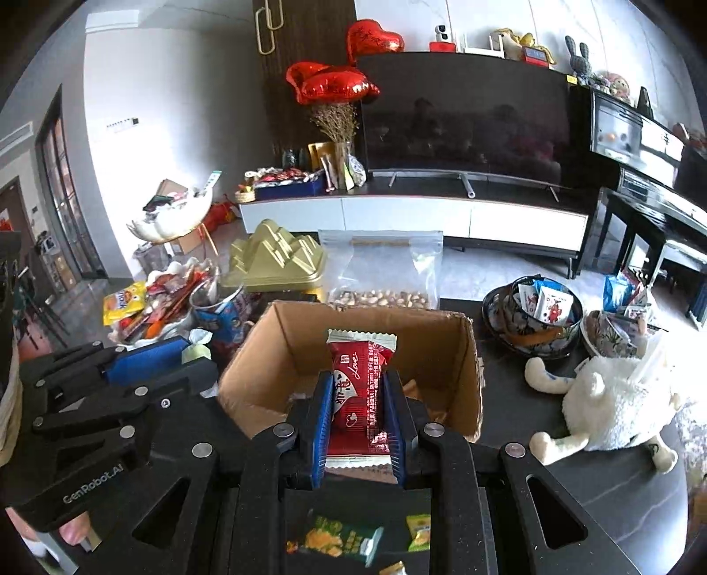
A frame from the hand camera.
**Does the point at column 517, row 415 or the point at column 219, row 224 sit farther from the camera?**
I'd go with the point at column 219, row 224.

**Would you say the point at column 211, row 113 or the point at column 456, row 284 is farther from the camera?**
the point at column 211, row 113

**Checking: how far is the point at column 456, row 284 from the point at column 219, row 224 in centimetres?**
I get 223.7cm.

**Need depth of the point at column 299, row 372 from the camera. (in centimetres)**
The camera is 39.7cm from the point at column 299, row 372.

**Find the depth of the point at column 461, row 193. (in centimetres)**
Around 117.6cm.

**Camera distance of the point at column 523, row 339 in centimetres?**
37.3cm.

